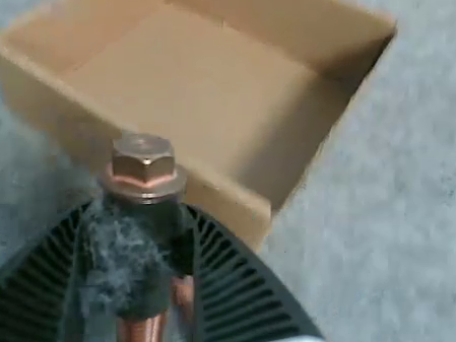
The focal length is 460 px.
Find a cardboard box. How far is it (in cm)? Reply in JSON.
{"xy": [84, 134], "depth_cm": 21.1}
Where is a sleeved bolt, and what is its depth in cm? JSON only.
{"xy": [141, 164], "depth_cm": 10.0}
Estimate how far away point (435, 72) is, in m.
0.300
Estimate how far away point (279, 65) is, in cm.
29.3
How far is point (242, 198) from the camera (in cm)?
17.1
